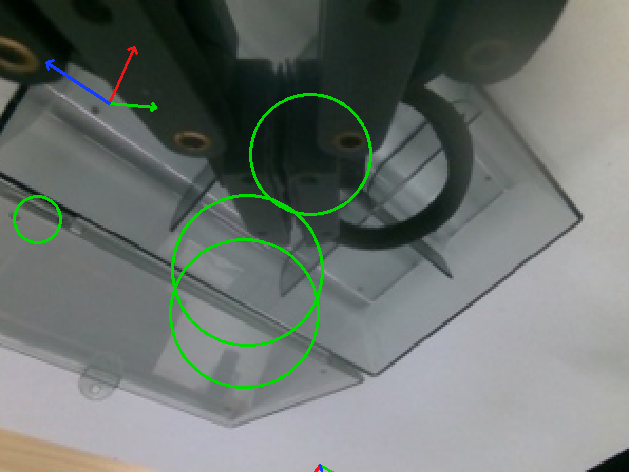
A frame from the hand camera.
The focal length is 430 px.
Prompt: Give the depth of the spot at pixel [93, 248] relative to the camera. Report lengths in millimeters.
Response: 203

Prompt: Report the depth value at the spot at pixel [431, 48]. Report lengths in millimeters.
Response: 57

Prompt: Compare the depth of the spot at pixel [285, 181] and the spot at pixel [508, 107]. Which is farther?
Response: spot at pixel [508, 107]

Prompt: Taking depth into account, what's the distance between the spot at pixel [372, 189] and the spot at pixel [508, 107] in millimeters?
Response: 71

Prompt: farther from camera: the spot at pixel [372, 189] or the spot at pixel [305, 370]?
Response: spot at pixel [305, 370]

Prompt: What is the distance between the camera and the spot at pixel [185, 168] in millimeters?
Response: 182

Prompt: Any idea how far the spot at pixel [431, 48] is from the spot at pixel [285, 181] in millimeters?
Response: 39

